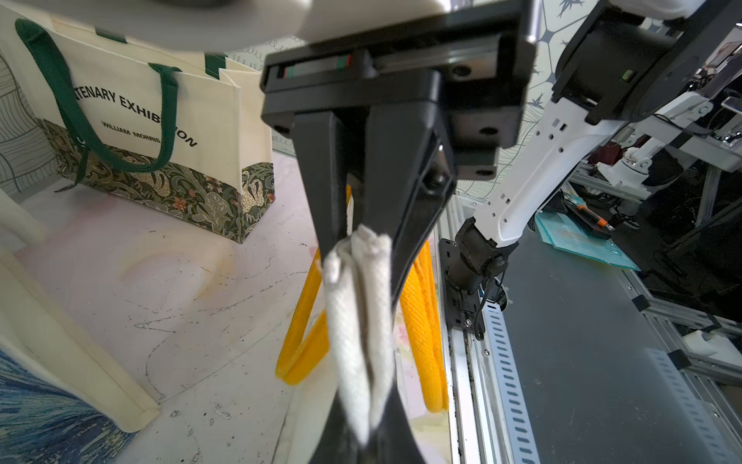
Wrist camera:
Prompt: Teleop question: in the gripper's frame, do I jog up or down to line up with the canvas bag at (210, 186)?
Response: The gripper should go down.

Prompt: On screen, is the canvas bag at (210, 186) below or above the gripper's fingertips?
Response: The canvas bag at (210, 186) appears above the gripper's fingertips in the image.

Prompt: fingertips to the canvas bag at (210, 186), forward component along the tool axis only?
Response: I'd say 340 mm.

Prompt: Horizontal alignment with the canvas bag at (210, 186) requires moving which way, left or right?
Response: The answer is left.

